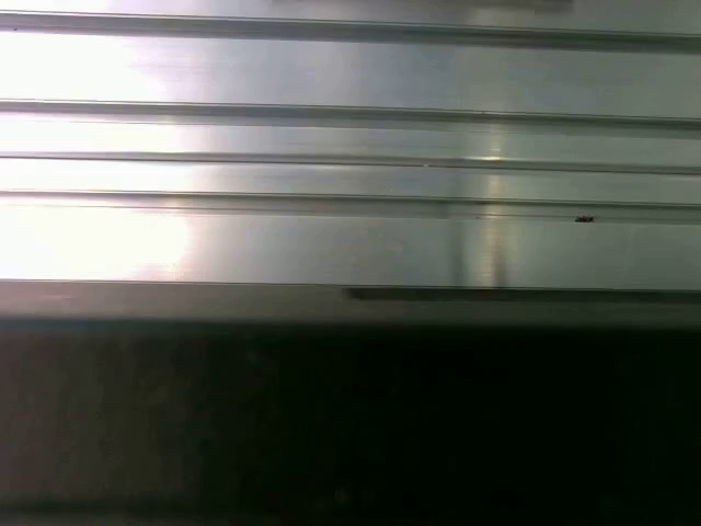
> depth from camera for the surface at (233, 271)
8.0 in.
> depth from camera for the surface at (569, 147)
8.0 in.
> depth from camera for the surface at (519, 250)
8.1 in.
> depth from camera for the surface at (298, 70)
7.8 in.
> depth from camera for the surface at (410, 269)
8.1 in.
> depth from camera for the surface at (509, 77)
7.9 in.
